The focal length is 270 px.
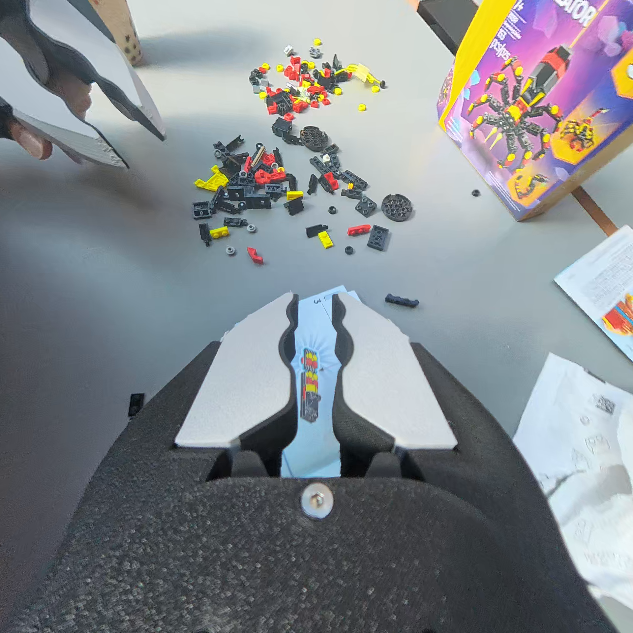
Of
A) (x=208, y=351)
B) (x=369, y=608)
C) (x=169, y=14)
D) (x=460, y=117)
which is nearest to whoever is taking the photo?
(x=369, y=608)

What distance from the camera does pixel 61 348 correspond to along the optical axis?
8.14 inches

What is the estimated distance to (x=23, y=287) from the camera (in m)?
0.220

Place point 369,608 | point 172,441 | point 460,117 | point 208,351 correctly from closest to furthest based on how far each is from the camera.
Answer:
1. point 369,608
2. point 172,441
3. point 208,351
4. point 460,117

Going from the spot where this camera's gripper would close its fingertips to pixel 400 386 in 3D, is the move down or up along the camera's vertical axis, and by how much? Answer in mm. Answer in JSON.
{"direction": "down", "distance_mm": 31}

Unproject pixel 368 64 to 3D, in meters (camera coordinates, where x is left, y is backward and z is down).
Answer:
(-0.069, -0.354, -0.335)

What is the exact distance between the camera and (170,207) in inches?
10.12

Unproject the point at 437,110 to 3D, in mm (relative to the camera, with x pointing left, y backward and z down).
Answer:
(-151, -331, -257)

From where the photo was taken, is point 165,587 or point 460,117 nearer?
point 165,587

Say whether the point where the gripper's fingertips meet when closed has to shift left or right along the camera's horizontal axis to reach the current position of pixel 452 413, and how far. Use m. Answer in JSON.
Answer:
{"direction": "right", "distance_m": 0.036}

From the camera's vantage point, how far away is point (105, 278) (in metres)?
0.228

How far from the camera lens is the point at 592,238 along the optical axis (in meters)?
0.284

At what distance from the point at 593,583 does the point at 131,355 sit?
0.355 m

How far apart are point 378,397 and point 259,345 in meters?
0.043

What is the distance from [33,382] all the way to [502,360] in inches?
14.75

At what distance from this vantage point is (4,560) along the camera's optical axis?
163mm

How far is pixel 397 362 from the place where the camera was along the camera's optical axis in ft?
0.282

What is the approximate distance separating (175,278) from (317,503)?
0.231 m

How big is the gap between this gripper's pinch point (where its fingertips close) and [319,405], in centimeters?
8.2

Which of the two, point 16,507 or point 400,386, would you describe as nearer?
point 400,386

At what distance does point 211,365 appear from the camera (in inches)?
3.28

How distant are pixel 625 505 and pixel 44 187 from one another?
1.719 ft

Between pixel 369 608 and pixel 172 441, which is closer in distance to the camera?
pixel 369 608

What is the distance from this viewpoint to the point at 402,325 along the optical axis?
23.5 centimetres

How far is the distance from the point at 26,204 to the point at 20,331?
0.416ft

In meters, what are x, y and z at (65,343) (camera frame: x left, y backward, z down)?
(0.197, -0.208, 0.021)

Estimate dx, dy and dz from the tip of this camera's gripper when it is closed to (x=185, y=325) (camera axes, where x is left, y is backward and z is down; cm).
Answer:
(10.8, -7.7, 1.8)
